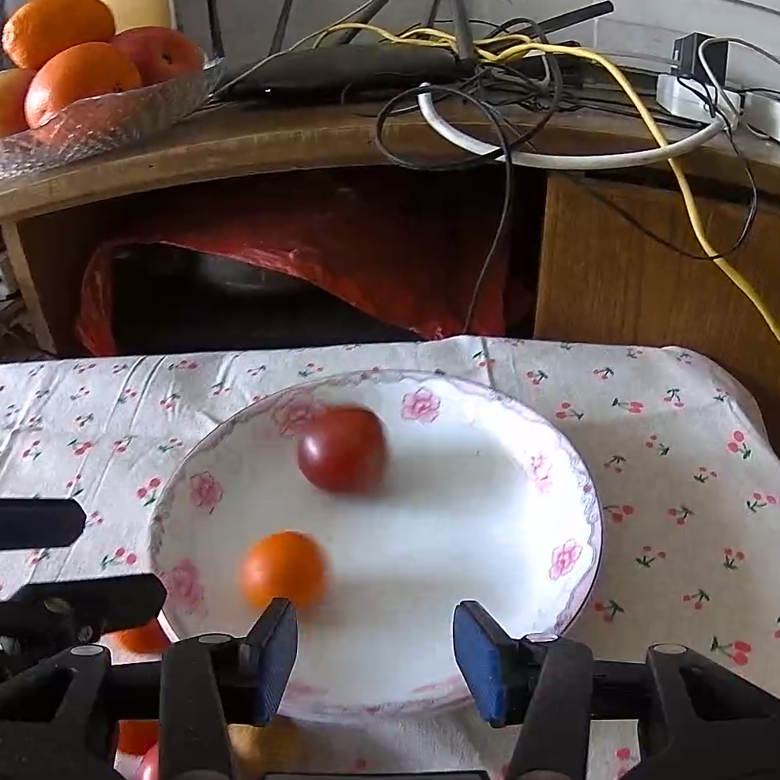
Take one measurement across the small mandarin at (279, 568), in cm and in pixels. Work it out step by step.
Real size ≈ 3.4 cm
Edges: (240, 568), (328, 570)
Size in the image = √((328 - 240)² + (570 - 568)²) = 88 px
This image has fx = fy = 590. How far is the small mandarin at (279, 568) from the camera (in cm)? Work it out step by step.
Depth = focal length × real size / size in the image = 590 × 3.4 / 88 = 22.8 cm
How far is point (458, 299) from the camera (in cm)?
44.3
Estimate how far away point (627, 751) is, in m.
0.172
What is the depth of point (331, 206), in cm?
40.9
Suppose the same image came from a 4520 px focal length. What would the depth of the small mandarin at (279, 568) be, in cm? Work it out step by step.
Depth = focal length × real size / size in the image = 4520 × 3.4 / 88 = 174.6 cm
